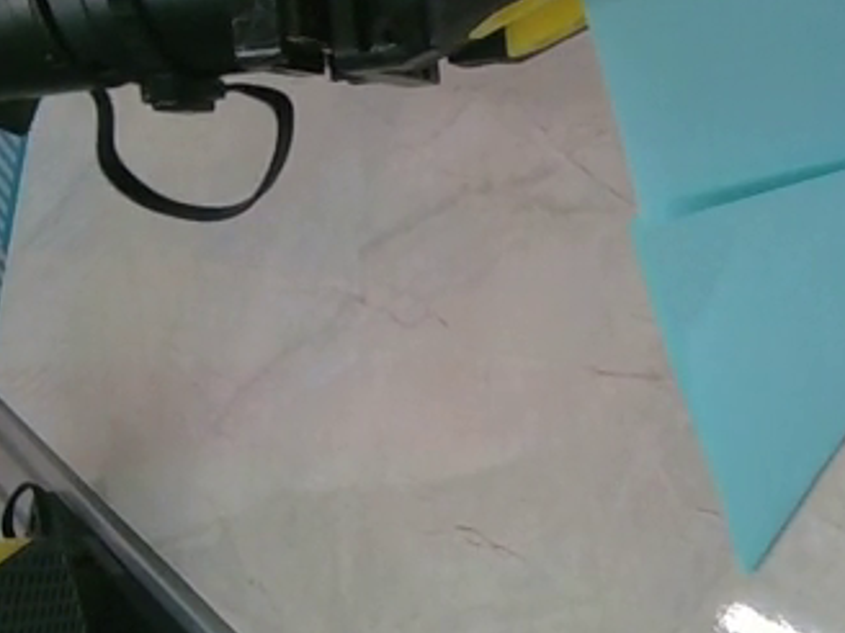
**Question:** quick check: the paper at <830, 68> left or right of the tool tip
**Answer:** right

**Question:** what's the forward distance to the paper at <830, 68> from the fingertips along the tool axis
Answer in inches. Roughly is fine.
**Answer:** 6 inches

